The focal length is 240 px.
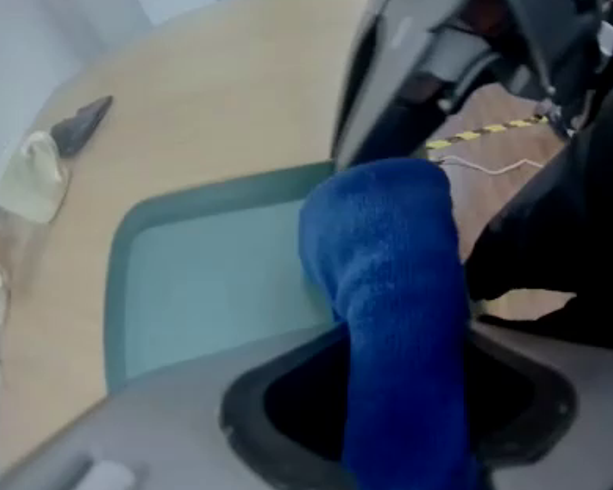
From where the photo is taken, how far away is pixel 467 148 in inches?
33.44

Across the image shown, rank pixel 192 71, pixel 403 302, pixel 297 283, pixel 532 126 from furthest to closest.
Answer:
pixel 532 126, pixel 192 71, pixel 297 283, pixel 403 302

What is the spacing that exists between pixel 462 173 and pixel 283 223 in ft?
3.309

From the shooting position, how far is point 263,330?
5.48 inches

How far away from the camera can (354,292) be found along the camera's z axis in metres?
0.097

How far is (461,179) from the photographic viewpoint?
0.833 m

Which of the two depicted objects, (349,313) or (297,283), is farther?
(297,283)

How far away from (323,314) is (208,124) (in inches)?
7.49

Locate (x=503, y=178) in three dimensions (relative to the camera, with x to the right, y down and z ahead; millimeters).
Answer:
(862, -279, 774)

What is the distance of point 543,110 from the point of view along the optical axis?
29.42 inches

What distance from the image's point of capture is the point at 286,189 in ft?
0.509

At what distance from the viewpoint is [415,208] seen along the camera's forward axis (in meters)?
0.090

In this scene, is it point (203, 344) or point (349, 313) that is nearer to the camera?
point (349, 313)

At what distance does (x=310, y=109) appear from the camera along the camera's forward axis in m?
0.176

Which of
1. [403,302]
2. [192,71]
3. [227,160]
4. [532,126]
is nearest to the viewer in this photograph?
[403,302]

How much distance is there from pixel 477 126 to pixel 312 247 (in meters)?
1.243

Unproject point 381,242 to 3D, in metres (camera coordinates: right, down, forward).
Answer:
(0.030, 0.000, 0.092)

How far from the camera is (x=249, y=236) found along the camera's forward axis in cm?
15.7

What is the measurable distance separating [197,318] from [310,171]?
116 millimetres

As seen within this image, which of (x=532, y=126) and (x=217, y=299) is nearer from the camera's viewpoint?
(x=217, y=299)

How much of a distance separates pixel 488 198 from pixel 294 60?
96.9cm

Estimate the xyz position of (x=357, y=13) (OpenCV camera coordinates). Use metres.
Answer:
(0.042, -0.286, 0.207)

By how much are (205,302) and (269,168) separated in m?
0.099
